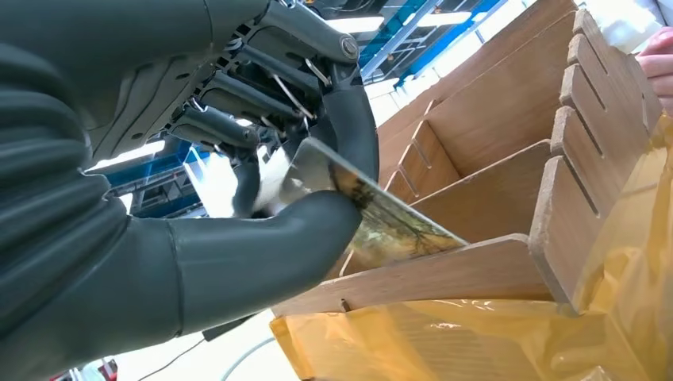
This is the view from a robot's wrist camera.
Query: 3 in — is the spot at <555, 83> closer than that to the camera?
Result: No.
